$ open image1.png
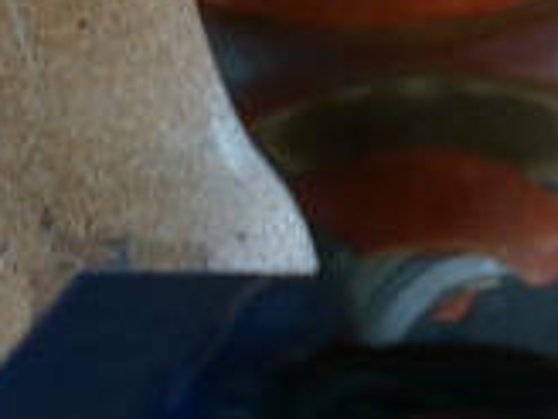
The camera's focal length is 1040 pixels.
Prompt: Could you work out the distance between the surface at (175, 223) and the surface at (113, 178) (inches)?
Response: 0.8 inches

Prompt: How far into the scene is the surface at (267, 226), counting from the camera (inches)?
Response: 10.8 inches

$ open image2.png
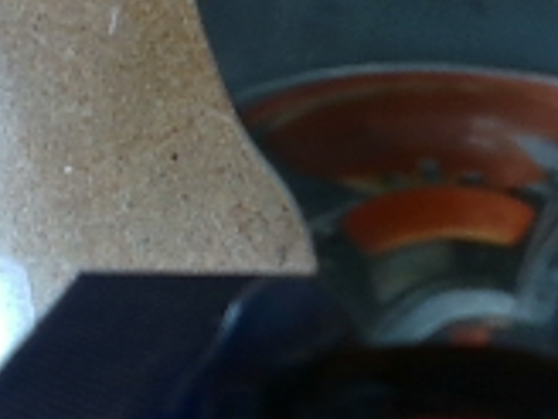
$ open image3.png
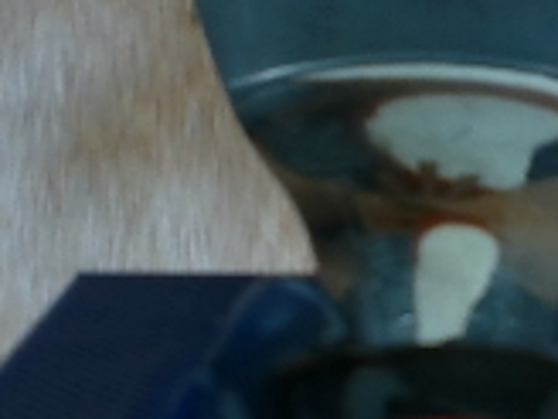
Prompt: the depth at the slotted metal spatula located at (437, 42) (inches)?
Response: 4.1 inches

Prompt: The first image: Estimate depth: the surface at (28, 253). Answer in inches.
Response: 10.4 inches

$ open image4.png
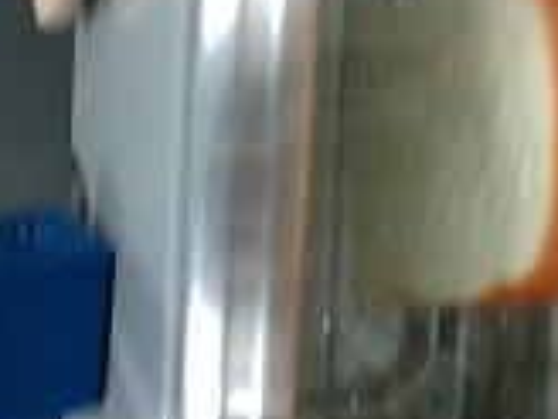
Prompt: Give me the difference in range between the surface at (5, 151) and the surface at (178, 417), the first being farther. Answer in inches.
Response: 12.6 inches

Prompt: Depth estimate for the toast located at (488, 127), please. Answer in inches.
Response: 11.2 inches

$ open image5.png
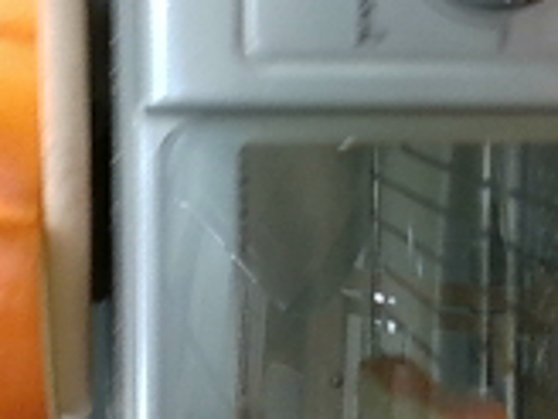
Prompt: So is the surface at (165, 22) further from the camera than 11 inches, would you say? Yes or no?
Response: No

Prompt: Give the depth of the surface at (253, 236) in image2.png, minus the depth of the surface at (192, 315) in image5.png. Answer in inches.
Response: 1.4 inches

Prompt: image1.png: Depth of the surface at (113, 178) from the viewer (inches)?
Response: 10.5 inches

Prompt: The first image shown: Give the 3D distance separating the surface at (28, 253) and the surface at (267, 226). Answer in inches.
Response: 2.4 inches

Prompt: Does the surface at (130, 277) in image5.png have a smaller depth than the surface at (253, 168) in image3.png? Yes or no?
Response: No

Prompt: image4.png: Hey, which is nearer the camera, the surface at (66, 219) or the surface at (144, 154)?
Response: The surface at (144, 154)

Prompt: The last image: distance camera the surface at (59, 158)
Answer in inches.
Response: 10.8 inches

